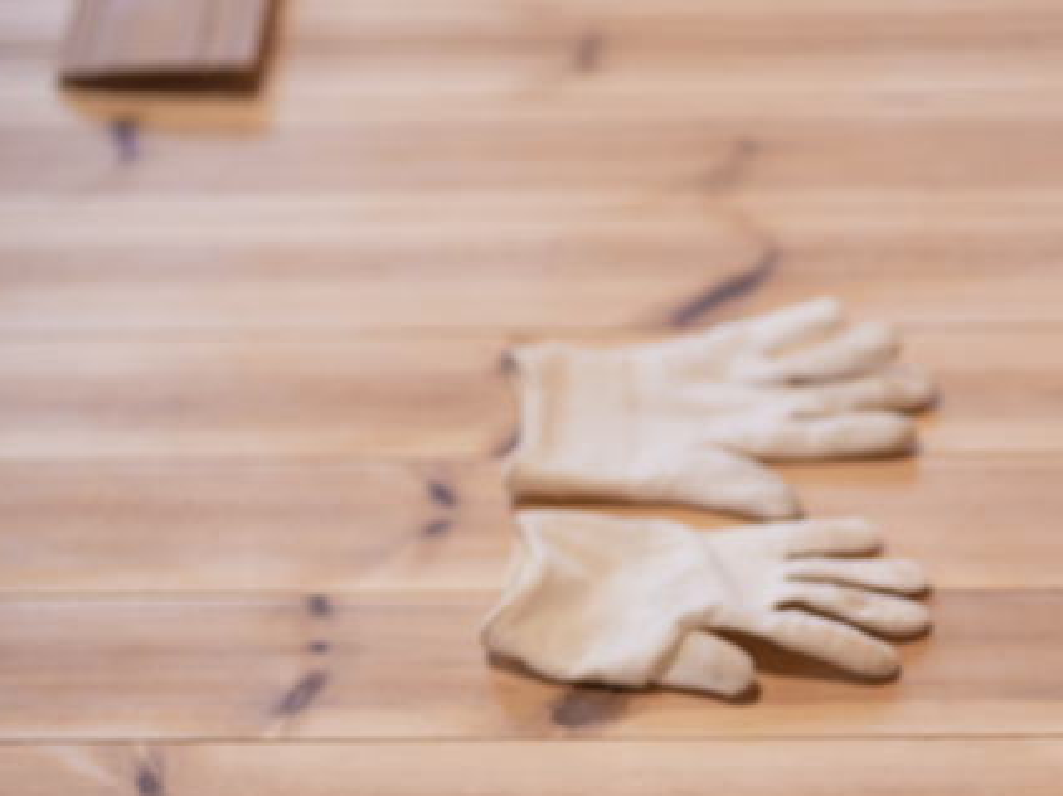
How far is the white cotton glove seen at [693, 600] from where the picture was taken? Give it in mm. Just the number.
1245
